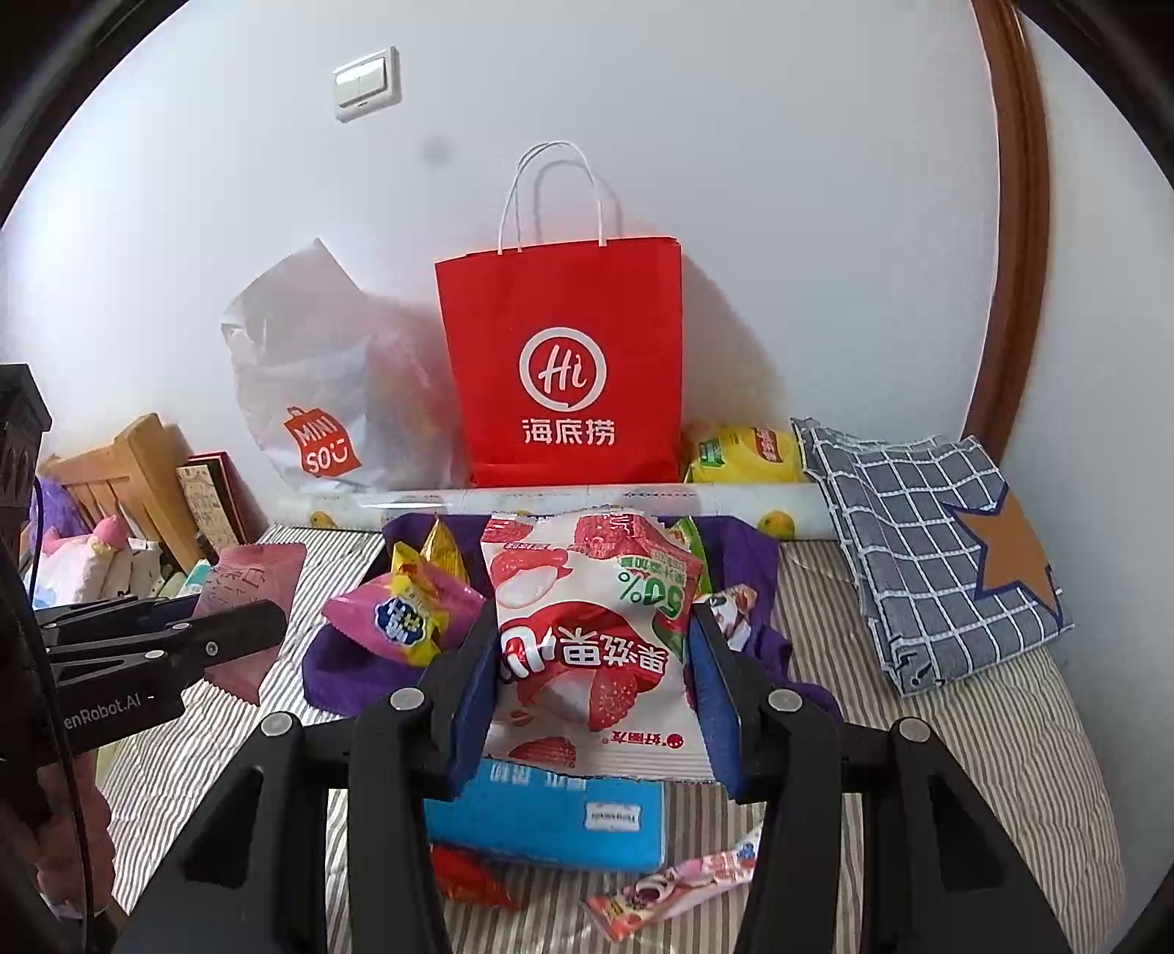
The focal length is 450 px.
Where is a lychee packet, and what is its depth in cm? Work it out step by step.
Location: (588, 632)
Endpoints: (500, 646), (684, 644)
Apparent size = sqrt((684 - 500)^2 + (646 - 644)^2) = 184 px
Actual size ≈ 4.4 cm
Depth = focal length * actual size / apparent size = 450 * 4.4 / 184 = 10.8 cm
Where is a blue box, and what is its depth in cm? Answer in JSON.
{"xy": [544, 815], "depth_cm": 17.8}
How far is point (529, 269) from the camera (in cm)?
36.2
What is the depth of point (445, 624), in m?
0.304
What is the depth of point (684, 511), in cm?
41.6
